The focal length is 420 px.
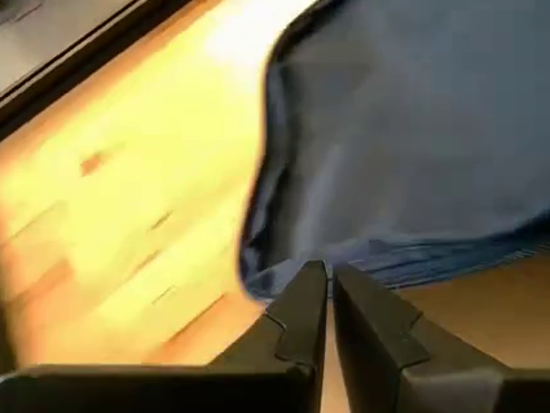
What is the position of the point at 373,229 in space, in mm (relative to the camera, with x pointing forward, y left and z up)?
(179, -42, -10)

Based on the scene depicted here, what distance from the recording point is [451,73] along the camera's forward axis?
201 millimetres

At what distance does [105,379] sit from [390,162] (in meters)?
0.175

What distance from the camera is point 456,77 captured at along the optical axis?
0.199 meters

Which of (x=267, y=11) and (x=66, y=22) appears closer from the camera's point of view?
(x=267, y=11)

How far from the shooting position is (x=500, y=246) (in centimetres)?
15.5

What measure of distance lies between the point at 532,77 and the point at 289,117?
4.66 inches

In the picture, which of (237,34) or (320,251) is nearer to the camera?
(320,251)

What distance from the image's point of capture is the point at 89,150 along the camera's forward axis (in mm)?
288

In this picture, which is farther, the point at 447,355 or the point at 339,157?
the point at 339,157

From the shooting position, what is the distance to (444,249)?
0.161m

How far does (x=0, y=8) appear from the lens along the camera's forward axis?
247.9 centimetres

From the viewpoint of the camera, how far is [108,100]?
31.0 centimetres

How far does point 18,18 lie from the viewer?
2.337 m

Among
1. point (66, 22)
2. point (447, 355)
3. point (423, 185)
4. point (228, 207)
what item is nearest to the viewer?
point (447, 355)

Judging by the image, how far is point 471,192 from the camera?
16.8 cm

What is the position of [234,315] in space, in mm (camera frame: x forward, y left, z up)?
(195, 18, -50)

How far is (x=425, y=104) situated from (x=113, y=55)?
0.250 meters

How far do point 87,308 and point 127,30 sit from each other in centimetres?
22.4

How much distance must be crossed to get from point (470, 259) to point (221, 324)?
111mm

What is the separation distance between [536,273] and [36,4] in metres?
2.866

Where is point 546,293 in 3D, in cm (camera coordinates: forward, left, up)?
(15.6, -10.4, -3.3)

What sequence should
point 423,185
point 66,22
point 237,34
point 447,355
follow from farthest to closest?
point 66,22, point 237,34, point 423,185, point 447,355
